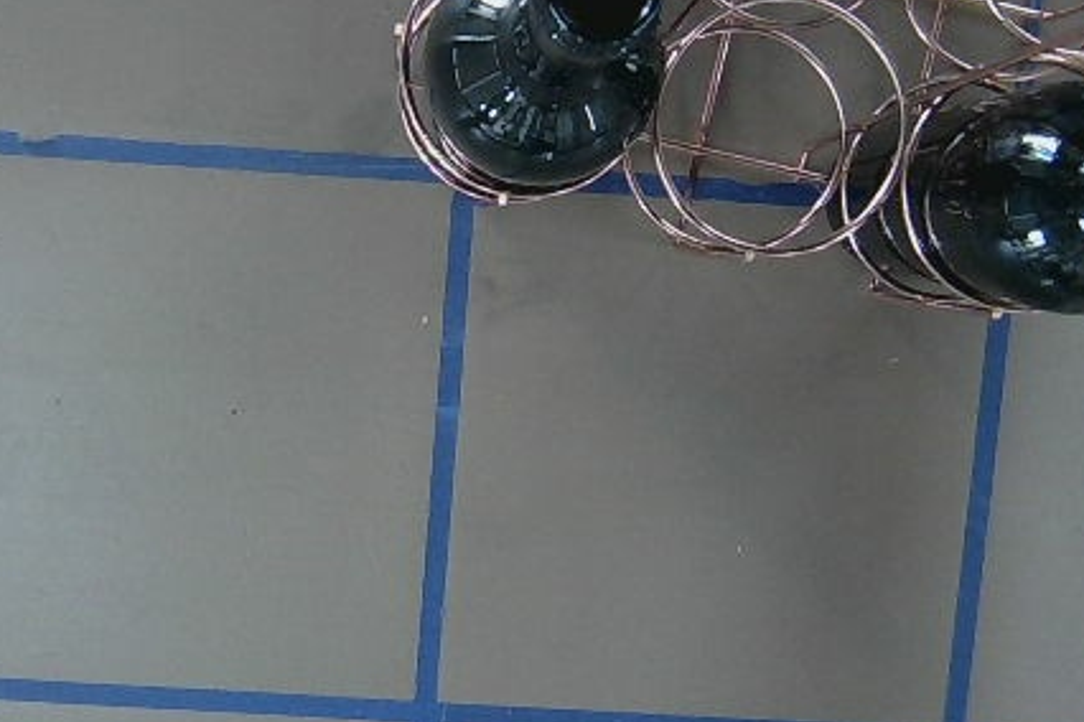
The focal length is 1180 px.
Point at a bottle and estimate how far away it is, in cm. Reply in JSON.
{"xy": [540, 39], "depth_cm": 26.5}
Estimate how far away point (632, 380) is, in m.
0.514
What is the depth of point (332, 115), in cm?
50.2
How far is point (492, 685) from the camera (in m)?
0.525
